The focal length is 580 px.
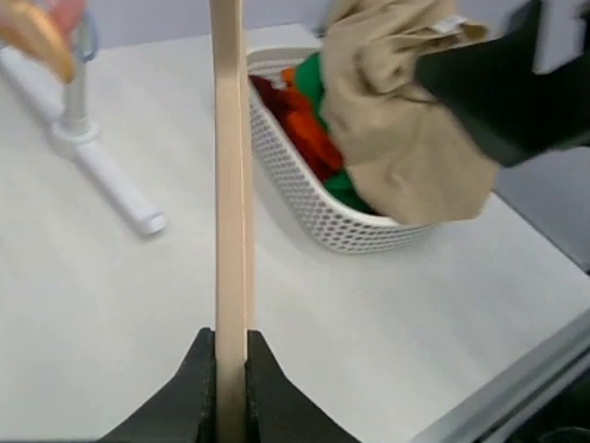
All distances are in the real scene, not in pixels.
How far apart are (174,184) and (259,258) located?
147 millimetres

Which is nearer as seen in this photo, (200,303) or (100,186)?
(200,303)

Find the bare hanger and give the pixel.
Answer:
(231, 134)

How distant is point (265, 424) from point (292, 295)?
56.5 cm

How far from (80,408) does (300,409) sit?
452 millimetres

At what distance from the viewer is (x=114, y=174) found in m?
0.66

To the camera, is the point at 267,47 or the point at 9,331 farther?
the point at 267,47

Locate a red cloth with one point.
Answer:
(292, 119)

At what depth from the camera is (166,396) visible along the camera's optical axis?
0.311 feet

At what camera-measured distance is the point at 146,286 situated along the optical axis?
0.59 meters

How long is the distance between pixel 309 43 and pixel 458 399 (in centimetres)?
70.7

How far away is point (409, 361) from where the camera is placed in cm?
63.1

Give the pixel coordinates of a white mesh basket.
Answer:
[387,230]

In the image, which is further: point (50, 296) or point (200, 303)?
point (200, 303)

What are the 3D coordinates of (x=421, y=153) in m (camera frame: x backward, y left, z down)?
(-0.657, -0.138, -0.073)

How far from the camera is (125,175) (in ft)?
2.19

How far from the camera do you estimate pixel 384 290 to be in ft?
2.27

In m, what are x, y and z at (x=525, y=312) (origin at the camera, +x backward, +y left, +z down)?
(-0.743, -0.290, 0.116)

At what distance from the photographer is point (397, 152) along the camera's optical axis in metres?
0.65

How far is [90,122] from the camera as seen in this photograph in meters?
0.70
